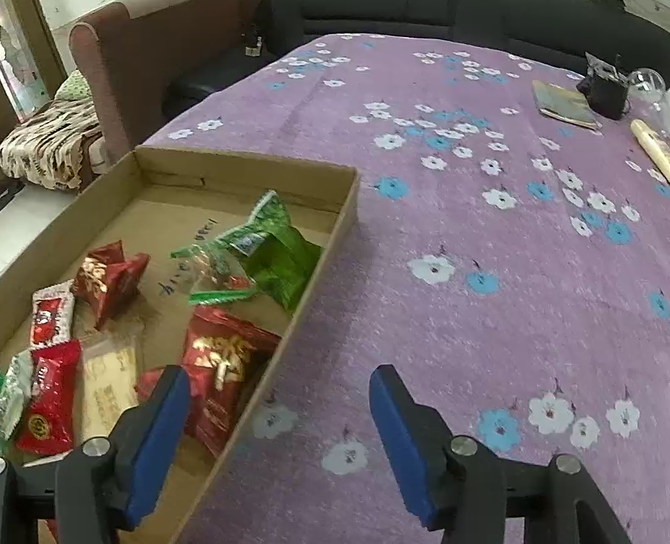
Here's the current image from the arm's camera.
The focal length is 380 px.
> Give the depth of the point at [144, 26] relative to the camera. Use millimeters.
966 mm
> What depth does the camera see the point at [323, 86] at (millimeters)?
423 mm
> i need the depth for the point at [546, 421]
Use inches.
6.0 in
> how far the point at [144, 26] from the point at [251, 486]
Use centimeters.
139.9 cm
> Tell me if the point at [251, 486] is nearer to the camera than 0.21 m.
Yep
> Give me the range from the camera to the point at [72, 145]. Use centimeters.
127.2 cm
